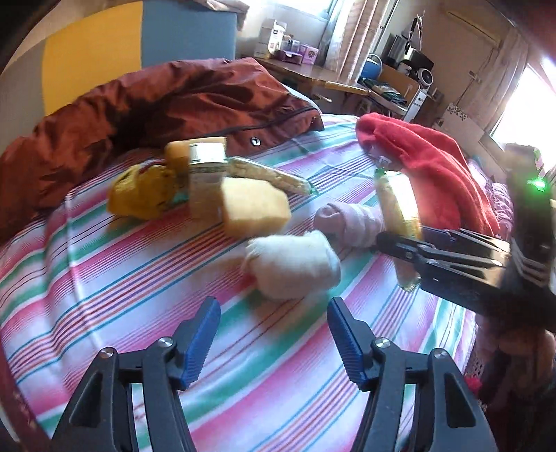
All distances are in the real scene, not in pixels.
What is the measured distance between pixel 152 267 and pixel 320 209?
0.593ft

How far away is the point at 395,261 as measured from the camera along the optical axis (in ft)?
0.522

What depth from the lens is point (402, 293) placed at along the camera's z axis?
0.211m

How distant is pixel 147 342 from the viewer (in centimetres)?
13.2

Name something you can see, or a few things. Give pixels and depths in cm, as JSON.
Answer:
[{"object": "white rolled sock", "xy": [292, 264], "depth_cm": 15.7}, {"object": "yellow sponge", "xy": [254, 209], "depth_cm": 18.4}, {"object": "small green-and-white carton", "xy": [205, 170], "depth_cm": 16.1}, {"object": "pink sock", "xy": [348, 223], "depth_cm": 20.6}]

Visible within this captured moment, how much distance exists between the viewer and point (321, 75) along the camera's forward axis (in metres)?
0.732

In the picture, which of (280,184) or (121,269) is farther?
(280,184)

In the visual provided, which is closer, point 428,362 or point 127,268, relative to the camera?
point 428,362

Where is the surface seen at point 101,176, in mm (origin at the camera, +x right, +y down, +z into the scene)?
(-226, -88, 206)

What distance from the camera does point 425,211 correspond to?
0.287m

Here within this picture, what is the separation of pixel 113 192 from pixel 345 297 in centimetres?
25.0

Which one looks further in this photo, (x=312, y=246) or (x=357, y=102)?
(x=357, y=102)

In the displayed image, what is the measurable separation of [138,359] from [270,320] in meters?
0.118

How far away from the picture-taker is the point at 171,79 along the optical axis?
206 millimetres

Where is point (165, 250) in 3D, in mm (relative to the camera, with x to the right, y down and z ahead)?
(-100, 7, 180)

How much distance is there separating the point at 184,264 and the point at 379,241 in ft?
0.557

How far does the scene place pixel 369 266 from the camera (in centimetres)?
22.4

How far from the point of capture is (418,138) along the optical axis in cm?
31.4
